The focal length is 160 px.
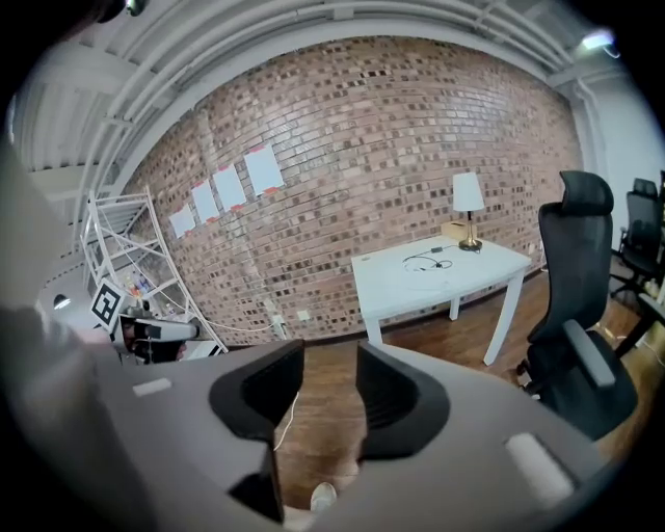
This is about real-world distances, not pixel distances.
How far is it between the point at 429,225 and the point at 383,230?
33.1 centimetres

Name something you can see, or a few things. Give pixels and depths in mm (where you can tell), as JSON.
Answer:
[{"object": "white table", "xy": [416, 287], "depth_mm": 545}, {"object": "lamp", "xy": [469, 201], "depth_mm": 560}, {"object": "black office chair", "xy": [582, 302]}]

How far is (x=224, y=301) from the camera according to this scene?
129.8cm

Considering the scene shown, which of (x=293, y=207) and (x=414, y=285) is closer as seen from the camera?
(x=414, y=285)

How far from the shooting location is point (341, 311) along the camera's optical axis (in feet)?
4.032

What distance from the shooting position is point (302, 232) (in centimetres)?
102.9

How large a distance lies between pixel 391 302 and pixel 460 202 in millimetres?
608

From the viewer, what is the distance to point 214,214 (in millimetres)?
1013

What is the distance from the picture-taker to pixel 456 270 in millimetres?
545

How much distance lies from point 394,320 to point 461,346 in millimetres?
572

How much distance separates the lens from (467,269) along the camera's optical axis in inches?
20.55

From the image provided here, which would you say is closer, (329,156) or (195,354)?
(329,156)

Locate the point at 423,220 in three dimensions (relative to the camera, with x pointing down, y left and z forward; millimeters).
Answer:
(-296, -626, 943)

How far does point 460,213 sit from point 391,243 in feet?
1.887

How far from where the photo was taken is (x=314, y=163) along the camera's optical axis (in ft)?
2.852

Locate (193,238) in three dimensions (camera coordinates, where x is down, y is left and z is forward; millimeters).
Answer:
(-227, 1187, 1094)

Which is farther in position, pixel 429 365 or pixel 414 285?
pixel 414 285

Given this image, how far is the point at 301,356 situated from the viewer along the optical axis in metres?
0.103
